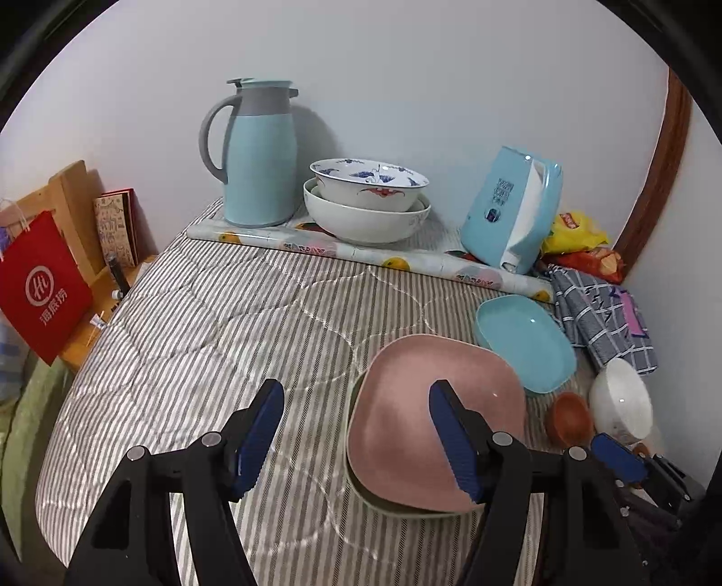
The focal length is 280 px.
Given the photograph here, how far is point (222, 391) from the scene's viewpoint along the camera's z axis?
0.768 feet

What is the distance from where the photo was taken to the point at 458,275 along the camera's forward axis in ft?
1.22

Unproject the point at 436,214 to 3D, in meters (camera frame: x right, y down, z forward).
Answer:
(0.162, -0.200, 0.518)

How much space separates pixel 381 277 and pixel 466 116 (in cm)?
34.0

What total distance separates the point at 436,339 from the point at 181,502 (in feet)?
0.87

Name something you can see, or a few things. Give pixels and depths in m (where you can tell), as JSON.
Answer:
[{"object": "blue kettle", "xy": [510, 221], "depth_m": 0.357}, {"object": "red bag", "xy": [41, 284]}, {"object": "pink plate", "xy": [420, 406], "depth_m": 0.227}, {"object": "rolled mat", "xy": [361, 253], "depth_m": 0.372}, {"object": "white bowl", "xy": [625, 401]}, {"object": "green plate", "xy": [388, 505], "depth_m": 0.164}]

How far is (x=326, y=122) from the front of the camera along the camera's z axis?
0.40 meters

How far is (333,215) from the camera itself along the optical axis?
13.42 inches

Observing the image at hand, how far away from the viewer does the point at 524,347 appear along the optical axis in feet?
1.02

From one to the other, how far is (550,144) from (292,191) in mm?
507

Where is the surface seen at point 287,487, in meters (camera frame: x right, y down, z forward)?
(-0.056, 0.140, 0.186)

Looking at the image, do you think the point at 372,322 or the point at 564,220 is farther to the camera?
the point at 564,220

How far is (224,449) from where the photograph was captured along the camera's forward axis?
70mm

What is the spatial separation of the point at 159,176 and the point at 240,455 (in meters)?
0.69

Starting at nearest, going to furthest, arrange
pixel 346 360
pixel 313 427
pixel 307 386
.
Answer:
pixel 313 427 → pixel 307 386 → pixel 346 360

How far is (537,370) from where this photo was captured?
288 mm

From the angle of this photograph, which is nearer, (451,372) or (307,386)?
(451,372)

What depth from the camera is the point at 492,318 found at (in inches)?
12.92
